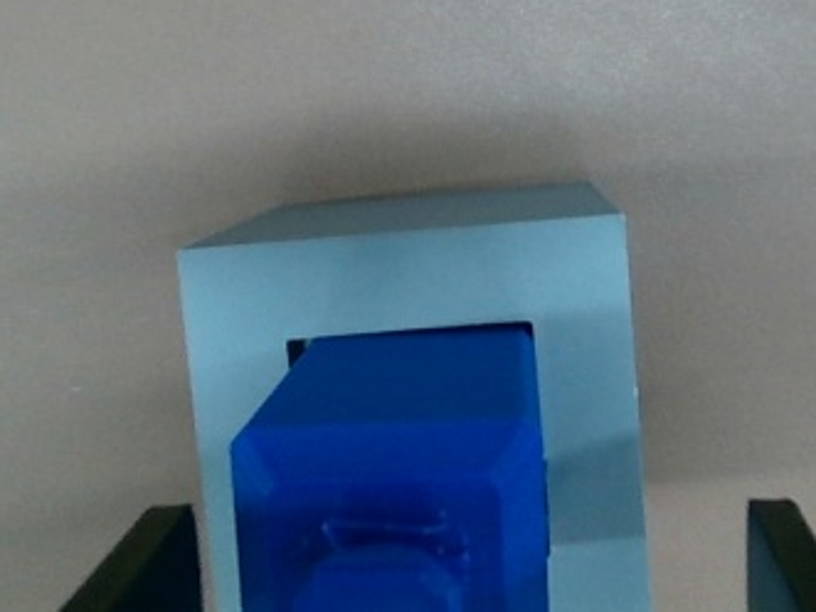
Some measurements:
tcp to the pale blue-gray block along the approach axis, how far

2.0 inches

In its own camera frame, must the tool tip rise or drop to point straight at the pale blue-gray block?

up

